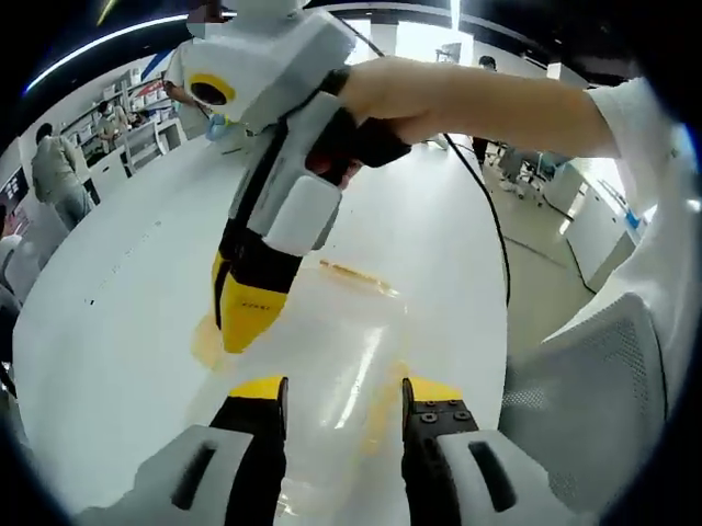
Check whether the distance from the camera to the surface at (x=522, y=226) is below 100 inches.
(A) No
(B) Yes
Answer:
B
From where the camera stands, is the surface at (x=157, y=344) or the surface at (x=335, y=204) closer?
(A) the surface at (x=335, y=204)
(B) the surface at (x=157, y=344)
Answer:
A
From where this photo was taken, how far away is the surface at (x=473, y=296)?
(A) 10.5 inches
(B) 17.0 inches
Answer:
A
